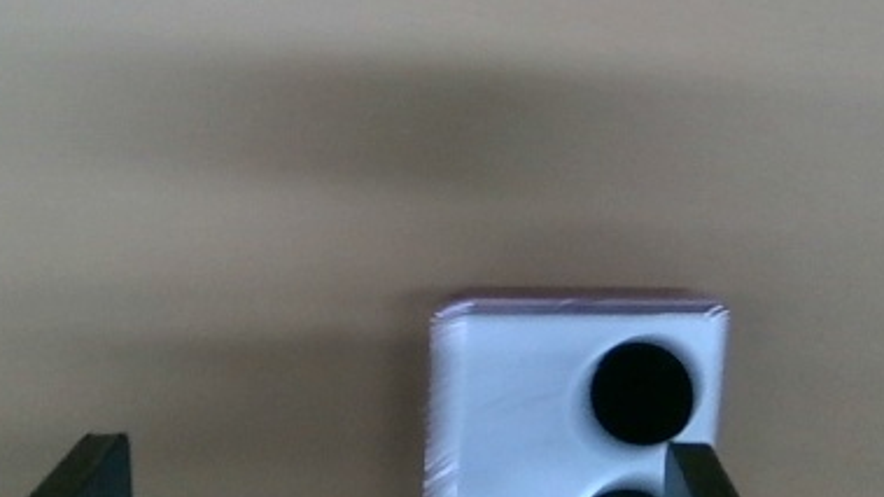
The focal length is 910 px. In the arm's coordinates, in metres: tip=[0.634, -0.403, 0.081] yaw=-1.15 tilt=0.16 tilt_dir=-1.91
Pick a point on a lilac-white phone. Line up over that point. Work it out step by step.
Lilac-white phone: at (574, 446)
Where the gripper would land: (383, 291)
Error right in the picture ≈ 0.046 m
Error up in the picture ≈ -0.034 m
Picture right, in the arm's axes = (cos(yaw), sin(yaw)) = (cos(-1.15), sin(-1.15)) = (0.408, -0.913)
Picture up, in the arm's axes = (-sin(yaw), cos(yaw)) = (0.913, 0.408)
Move = error right × picture right + error up × picture up = 0.046 × (0.408, -0.913) + (-0.034) × (0.913, 0.408) = (-0.012, -0.056) m
Goal = tip + move = (0.634, -0.403) + (-0.012, -0.056) = (0.622, -0.459) m
Length of the move = √((-0.012)² + (-0.056)²) = 0.057 m
Already lined up (within 0.02 m)? 0.057 ≥ 0.02, so no
